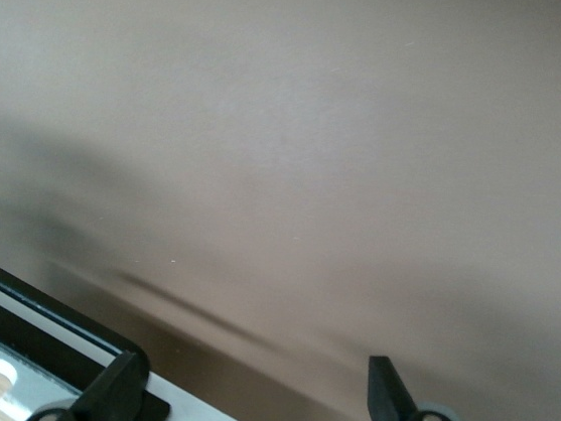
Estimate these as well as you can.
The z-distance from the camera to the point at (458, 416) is 31 centimeters.
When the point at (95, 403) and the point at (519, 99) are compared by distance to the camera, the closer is the point at (95, 403).
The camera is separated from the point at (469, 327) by 31 centimeters.
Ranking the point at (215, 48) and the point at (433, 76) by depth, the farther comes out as the point at (215, 48).
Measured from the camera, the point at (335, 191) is 33 centimeters away.
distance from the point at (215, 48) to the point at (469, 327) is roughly 33 centimeters
